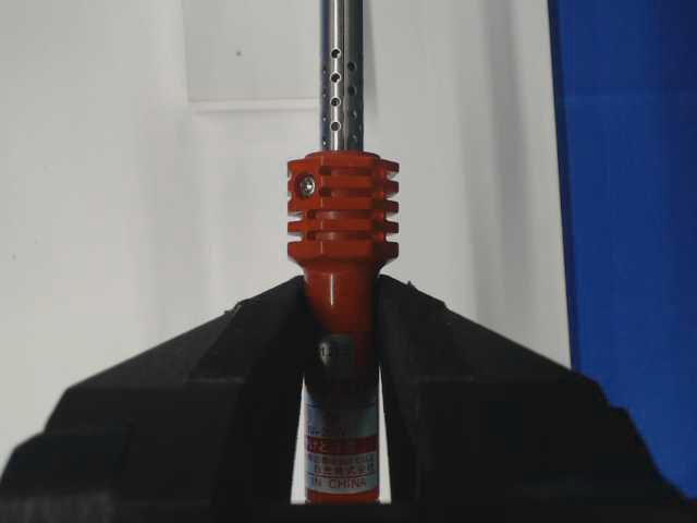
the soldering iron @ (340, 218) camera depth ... 144 millimeters
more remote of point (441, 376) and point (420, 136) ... point (420, 136)
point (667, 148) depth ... 295 millimeters
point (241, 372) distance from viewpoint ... 85 millimeters
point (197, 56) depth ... 250 millimeters
